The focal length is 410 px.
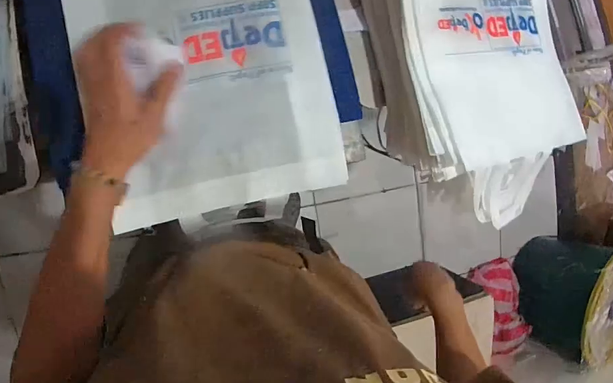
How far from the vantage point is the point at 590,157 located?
168.1 centimetres

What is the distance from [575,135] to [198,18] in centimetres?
60.8

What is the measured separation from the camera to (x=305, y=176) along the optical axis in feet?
1.589

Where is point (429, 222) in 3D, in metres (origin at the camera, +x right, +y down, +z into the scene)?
(0.465, 0.113, 1.496)

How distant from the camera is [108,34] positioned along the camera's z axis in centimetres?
34.9

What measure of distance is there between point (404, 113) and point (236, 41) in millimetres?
267

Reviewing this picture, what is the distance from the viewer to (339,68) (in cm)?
48.7

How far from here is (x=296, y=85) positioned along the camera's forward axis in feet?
1.536

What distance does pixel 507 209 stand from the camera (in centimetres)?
65.1

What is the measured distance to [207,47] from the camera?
0.441 metres

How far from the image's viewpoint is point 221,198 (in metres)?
0.470

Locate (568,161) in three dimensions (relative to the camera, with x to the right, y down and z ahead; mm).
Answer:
(1206, -122, 1582)

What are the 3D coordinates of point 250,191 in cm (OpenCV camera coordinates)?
(-6.4, 0.0, 47.4)

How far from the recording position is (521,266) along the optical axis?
4.749 feet
